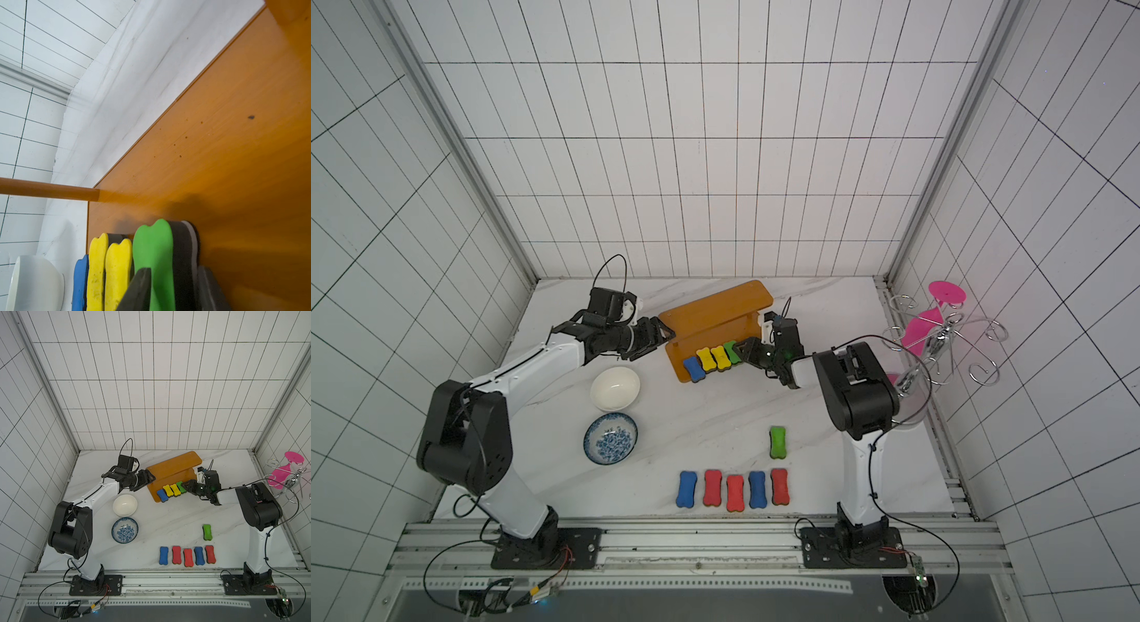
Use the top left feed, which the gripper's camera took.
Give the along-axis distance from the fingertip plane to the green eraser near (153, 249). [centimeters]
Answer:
1.0 cm.
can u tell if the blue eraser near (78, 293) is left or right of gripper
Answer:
Left.
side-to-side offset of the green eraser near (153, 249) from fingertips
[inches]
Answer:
0.5 in left.
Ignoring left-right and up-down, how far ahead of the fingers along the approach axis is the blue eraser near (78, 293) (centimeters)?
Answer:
4.4 cm.
